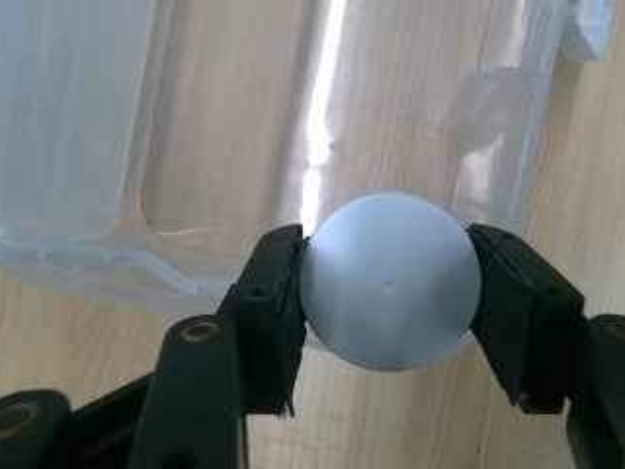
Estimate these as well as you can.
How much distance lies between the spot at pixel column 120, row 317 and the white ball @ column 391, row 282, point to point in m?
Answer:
0.220 m
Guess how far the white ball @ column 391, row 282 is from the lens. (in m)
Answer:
0.085 m
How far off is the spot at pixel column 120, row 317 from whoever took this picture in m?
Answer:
0.258 m
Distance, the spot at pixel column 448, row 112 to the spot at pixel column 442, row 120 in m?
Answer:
0.005 m
